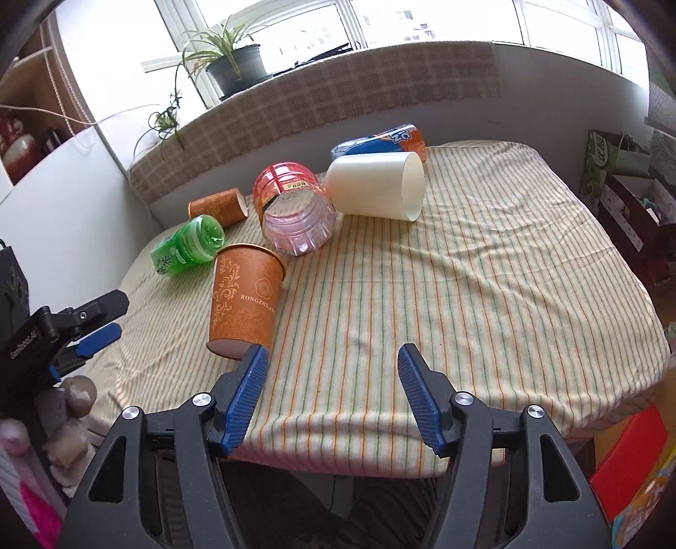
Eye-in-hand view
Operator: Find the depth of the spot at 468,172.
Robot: It's 28.3 cm away.
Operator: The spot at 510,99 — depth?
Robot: 33.9 cm from the camera.
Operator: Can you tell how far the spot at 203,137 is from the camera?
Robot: It's about 46.7 cm away.
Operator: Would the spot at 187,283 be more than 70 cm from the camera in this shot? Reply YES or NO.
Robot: NO
